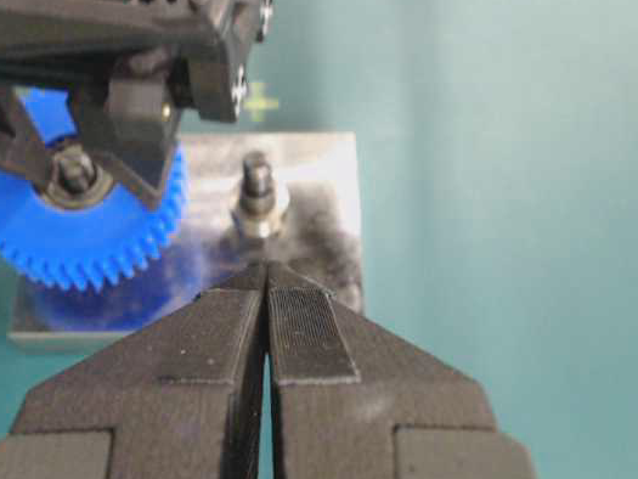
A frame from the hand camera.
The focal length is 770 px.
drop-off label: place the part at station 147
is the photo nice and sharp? no, it's a bit soft and blurry, though the main shapes are still clear.
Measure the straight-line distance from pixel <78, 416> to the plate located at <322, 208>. About 9.4 inches
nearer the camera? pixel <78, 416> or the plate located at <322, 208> Pixel <78, 416>
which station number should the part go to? it should go to station 147.
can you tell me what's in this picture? a blue gear sits under a dark gripper at the upper left, over a shiny metal plate with an upright peg, while another pair of dark gripper fingers points in from the bottom.
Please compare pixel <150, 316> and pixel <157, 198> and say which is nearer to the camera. Pixel <157, 198>
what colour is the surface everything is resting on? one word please teal
